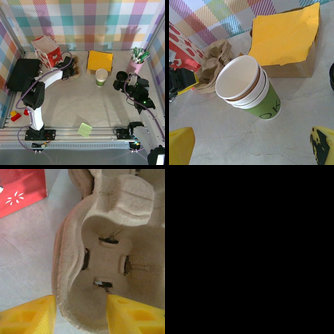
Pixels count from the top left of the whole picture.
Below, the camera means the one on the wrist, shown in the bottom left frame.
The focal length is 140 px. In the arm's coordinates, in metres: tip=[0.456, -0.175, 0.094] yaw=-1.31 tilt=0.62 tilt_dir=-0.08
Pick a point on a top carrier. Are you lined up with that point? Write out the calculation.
Top carrier: pixel (116, 253)
Going straight down, the gripper lands at: (79, 301)
Gap right in the image ≈ 0.048 m
Gap up in the image ≈ 0.038 m
Image right, in the arm's axes = (cos(yaw), sin(yaw)) = (cos(-1.31), sin(-1.31)) = (0.258, -0.966)
Image up, in the arm's axes = (-sin(yaw), cos(yaw)) = (0.966, 0.258)
Move = gap right · image right + gap up · image up = 0.048 · (0.258, -0.966) + 0.038 · (0.966, 0.258) = (0.049, -0.037) m
Target = tip + move = (0.456, -0.175) + (0.049, -0.037) = (0.505, -0.212) m
Length of the move = √(0.049² + (-0.037)²) = 0.061 m
Lined up (within 0.02 m)? 0.061 ≥ 0.02, so no
